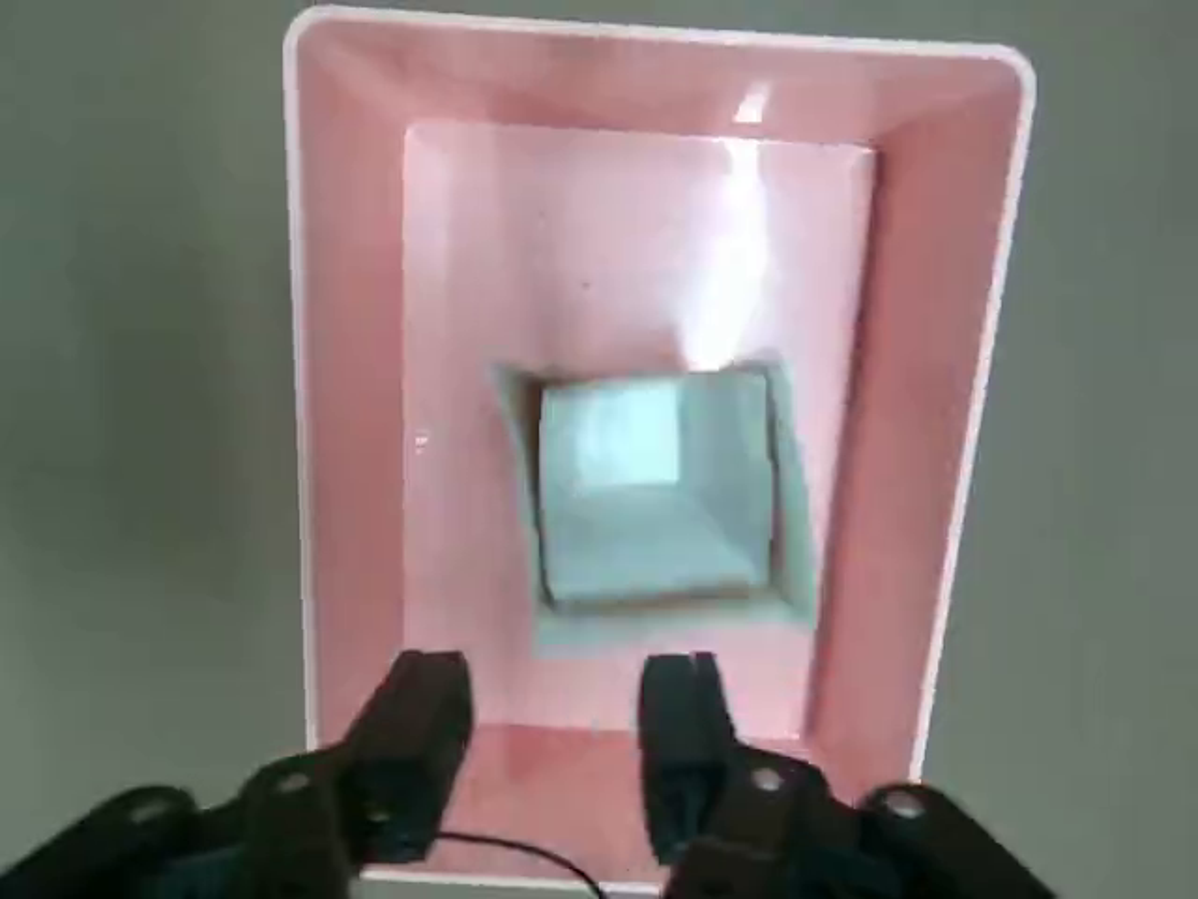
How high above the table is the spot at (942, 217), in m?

~0.059 metres

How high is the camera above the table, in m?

~0.349 metres

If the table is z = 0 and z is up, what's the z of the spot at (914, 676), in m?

~0.093 metres

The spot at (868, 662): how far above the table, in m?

~0.053 metres

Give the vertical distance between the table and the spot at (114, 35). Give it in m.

~0.000 metres

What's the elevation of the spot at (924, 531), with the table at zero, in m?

~0.082 metres

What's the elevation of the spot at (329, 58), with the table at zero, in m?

~0.084 metres

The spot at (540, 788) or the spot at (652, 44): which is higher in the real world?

the spot at (652, 44)

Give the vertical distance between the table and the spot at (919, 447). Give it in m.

~0.069 metres

